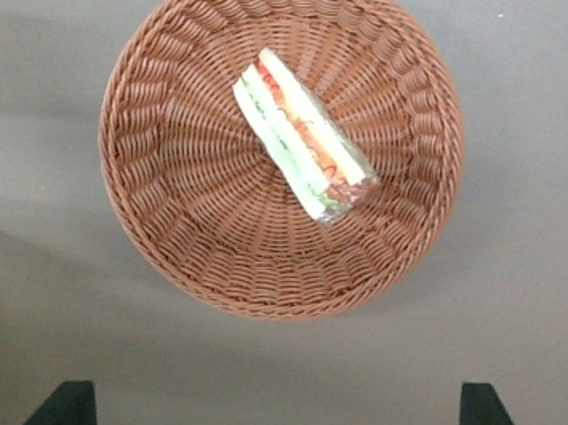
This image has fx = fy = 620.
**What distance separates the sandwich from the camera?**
45.3 cm

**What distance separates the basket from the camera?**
55.3 cm

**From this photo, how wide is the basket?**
28.9 cm

